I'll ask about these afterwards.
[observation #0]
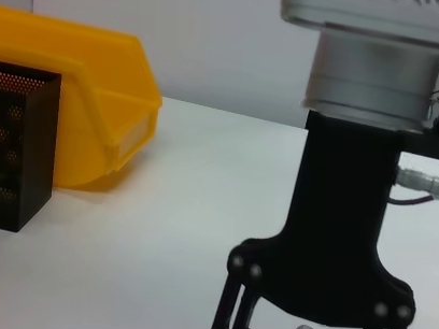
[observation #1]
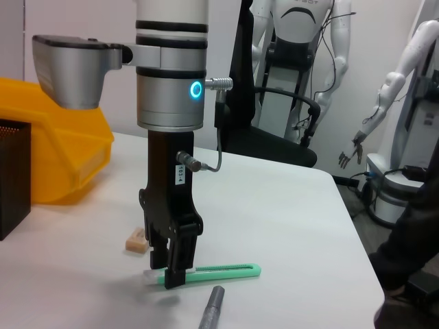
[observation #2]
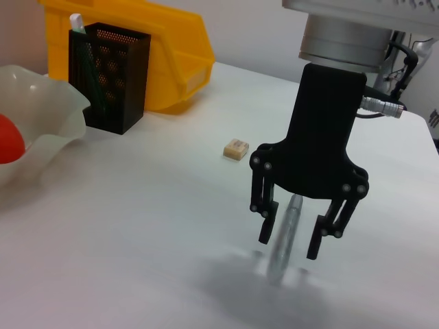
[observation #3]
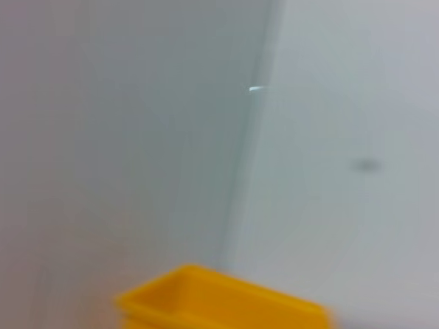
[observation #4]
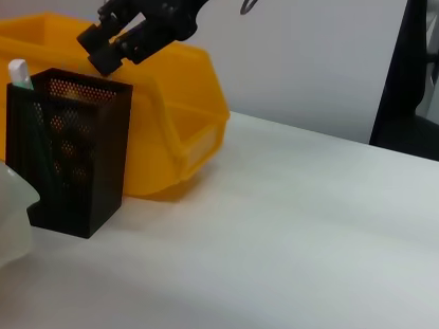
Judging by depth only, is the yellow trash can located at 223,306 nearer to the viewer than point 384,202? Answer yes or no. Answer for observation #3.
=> yes
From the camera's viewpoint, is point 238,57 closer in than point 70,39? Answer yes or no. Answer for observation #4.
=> no
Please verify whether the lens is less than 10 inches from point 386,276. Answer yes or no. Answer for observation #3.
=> no
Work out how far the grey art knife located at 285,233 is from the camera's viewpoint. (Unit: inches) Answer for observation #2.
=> ~14.8 inches
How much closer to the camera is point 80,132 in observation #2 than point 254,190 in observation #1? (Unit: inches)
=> 11.0 inches
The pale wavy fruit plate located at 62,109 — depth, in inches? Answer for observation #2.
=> ~17.6 inches
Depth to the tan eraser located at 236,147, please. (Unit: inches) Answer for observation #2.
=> ~19.7 inches
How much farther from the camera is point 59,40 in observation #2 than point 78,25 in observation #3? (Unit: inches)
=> 6.4 inches
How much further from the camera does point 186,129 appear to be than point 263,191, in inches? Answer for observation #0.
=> ~5.3 inches
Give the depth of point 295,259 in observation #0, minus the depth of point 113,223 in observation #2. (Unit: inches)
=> -3.3 inches
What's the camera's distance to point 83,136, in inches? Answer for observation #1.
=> ~23.6 inches
